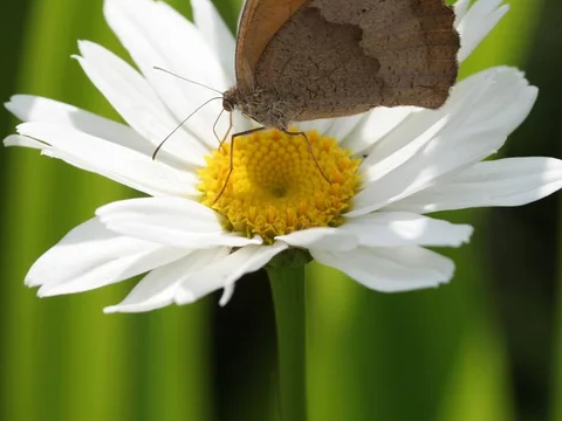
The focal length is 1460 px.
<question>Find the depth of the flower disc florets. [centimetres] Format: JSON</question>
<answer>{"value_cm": 15.2}</answer>
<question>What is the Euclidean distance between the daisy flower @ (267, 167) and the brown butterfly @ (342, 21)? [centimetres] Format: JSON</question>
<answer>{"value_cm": 1.7}</answer>
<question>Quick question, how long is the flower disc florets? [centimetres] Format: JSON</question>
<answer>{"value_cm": 1.7}</answer>
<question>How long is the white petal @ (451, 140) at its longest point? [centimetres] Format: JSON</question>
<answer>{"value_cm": 2.2}</answer>
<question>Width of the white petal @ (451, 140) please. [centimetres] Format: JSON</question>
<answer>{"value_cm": 0.6}</answer>
